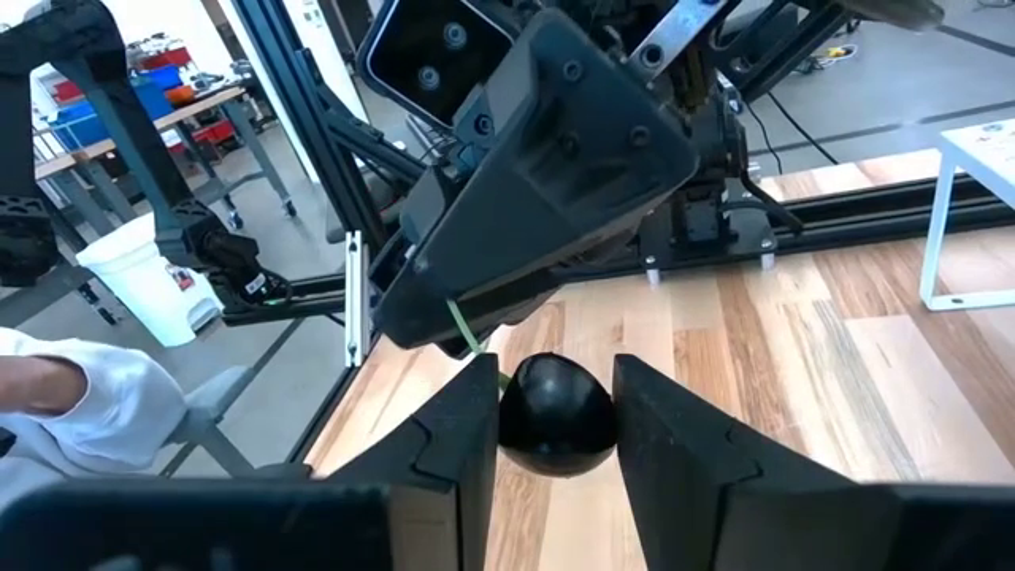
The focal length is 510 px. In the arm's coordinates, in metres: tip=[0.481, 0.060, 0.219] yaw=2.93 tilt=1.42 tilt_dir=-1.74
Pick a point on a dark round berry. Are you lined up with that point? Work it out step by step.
Dark round berry: at (555, 416)
Spot straight below the gripper: (559, 373)
Offset right in the image: about -0.001 m
Offset up in the image: about -0.014 m
Image right, in the arm's axes = (cos(yaw), sin(yaw)) = (cos(2.93), sin(2.93)) = (-0.978, 0.210)
Image up, in the arm's axes = (-sin(yaw), cos(yaw)) = (-0.210, -0.978)
Move = offset right * image right + offset up * image up = -0.001 * (-0.978, 0.210) + (-0.014) * (-0.210, -0.978) = (0.004, 0.013) m
New position = tip + move = (0.481, 0.060) + (0.004, 0.013) = (0.485, 0.073) m
Length of the move = sqrt(0.004^2 + 0.013^2) = 0.014 m
Lined up (within 0.02 m)? 0.014 < 0.02, so yes
